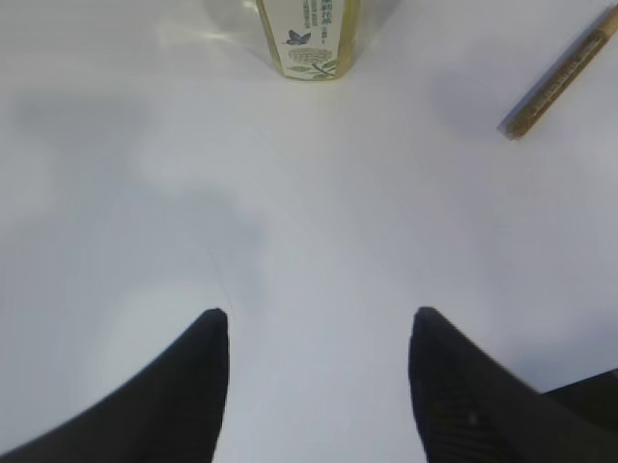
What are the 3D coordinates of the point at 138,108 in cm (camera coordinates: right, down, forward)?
(-13.0, -8.2, 36.4)

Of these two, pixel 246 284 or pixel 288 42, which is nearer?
pixel 288 42

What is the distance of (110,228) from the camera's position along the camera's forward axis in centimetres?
35.6

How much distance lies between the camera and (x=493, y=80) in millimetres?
356

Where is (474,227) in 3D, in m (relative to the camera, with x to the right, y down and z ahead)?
(0.121, 0.008, 0.348)

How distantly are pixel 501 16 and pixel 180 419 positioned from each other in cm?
37.4

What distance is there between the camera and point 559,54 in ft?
1.168

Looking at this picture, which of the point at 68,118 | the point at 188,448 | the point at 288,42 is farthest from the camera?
the point at 68,118

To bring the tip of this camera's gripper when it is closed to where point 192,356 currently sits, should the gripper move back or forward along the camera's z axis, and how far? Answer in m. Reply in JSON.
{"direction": "back", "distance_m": 0.029}

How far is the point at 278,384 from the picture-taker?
1.125 ft

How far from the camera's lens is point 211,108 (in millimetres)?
362

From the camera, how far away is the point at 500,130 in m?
0.353

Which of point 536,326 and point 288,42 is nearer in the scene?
point 288,42

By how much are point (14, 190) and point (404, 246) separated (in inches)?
11.59

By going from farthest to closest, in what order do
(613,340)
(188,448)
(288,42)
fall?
(613,340)
(288,42)
(188,448)

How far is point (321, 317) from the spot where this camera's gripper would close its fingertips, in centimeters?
22.9

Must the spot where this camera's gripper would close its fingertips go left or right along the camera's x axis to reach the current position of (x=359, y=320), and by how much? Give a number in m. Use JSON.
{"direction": "right", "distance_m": 0.034}

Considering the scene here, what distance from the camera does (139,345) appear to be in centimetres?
34.8

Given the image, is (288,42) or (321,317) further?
(321,317)

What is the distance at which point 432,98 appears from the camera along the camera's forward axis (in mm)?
357

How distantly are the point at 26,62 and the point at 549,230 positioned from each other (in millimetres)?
413

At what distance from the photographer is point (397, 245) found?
348 millimetres

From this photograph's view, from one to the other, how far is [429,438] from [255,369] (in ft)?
0.843

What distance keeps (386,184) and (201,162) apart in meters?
0.140

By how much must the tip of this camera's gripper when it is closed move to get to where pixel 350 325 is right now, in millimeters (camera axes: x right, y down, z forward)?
(27, 48, 224)

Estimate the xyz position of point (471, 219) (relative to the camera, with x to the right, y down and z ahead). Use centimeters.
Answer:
(11.9, 0.3, 34.8)

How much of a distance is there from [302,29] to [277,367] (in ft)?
0.751
